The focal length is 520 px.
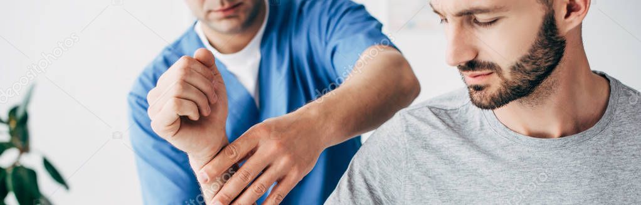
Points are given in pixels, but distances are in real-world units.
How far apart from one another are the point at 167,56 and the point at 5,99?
36.9 inches

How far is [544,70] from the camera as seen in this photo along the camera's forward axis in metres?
0.86

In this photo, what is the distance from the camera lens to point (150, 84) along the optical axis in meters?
1.16

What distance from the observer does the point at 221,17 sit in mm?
1122

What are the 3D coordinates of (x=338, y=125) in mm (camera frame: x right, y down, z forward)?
(29, 36, 824)

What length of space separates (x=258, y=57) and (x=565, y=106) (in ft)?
2.21

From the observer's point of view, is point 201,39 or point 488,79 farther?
point 201,39

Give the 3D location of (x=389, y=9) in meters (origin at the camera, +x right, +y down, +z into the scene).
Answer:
(0.30, -0.40, 2.23)

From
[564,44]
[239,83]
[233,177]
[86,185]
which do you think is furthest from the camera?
[86,185]

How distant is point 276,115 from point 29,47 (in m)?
1.16

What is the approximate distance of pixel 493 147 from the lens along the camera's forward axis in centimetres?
89

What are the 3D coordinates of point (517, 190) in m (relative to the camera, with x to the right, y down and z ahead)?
(0.32, 0.14, 0.84)

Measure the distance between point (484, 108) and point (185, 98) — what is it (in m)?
0.47

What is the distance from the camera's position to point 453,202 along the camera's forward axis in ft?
2.86

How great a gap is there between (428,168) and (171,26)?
4.91 feet

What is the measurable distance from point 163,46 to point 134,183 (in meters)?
0.57

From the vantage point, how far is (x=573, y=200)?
31.8 inches

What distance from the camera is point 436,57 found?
2.21 m

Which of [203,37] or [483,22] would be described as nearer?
[483,22]

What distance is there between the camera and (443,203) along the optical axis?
874 mm

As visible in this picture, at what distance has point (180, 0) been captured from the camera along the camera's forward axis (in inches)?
82.4

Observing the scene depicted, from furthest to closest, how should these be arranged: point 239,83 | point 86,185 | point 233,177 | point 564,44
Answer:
1. point 86,185
2. point 239,83
3. point 564,44
4. point 233,177

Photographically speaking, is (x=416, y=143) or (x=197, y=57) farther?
(x=416, y=143)
